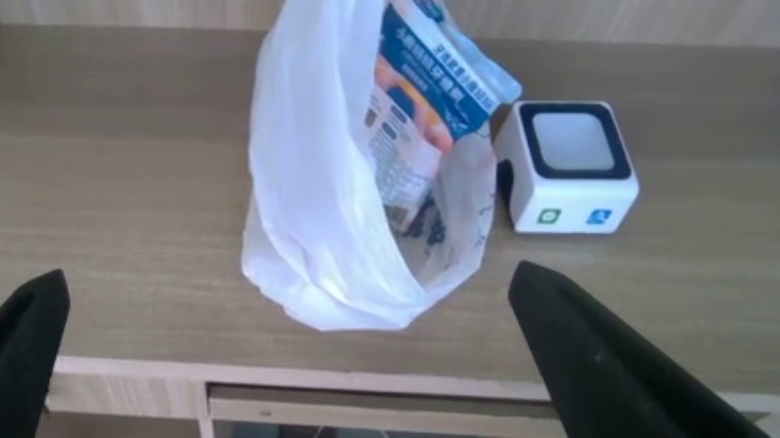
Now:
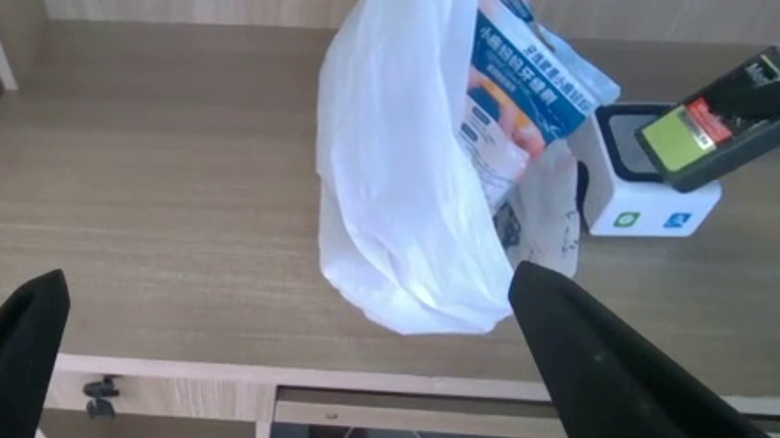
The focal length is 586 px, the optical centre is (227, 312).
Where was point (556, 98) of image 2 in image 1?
[463, 96]
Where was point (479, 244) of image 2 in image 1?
[374, 240]
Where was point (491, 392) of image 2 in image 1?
[407, 387]
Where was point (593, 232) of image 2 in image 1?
[519, 229]
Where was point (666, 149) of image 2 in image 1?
[583, 146]
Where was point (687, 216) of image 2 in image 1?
[608, 212]
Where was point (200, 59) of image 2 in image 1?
[145, 62]
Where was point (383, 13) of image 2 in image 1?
[297, 15]
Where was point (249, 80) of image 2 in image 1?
[192, 82]
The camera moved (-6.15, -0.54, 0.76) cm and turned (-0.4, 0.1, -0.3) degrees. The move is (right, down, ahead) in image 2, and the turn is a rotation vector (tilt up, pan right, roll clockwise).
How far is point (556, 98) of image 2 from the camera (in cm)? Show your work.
Match in image 1: (463, 96)
Lens distortion: small
With the camera's turn undone = (463, 96) rotated by (0.4, -0.1, 0.3) degrees = (464, 93)
Parallax in x = 464 - 556 = -92 px
Pixels from centre = 464 - 227 = 237 px
Depth = (focal length · move right - pixels from centre · move ahead) / parallax = (586 · (-6.15) - 237 · 0.76) / (-92) = (-3603.9 - 180.12) / (-92) = -3784.02 / (-92) = 41.1 cm
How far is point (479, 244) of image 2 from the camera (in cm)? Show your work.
Match in image 1: (374, 240)
Lens distortion: small
With the camera's turn undone = (374, 240) rotated by (0.4, -0.1, 0.3) degrees = (373, 237)
Parallax in x = 373 - 479 = -106 px
Pixels from centre = 373 - 227 = 146 px
Depth = (focal length · move right - pixels from centre · move ahead) / parallax = (586 · (-6.15) - 146 · 0.76) / (-106) = (-3603.9 - 110.96) / (-106) = -3714.86 / (-106) = 35.0 cm
